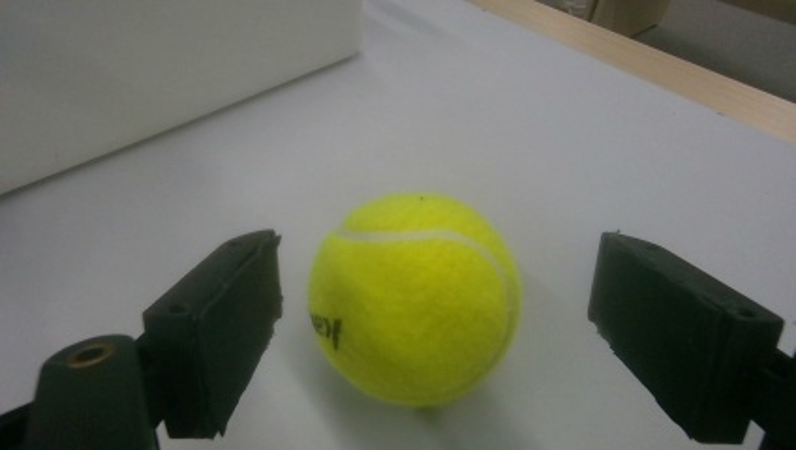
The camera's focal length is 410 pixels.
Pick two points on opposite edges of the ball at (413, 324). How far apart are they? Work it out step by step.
Physical size ≈ 6.1 cm
Opposite edges: (413, 194), (413, 405)
Size in the image = 405 − 194 = 211 px
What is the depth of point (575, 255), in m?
0.186
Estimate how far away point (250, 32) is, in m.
0.232
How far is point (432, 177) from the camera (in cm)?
21.8
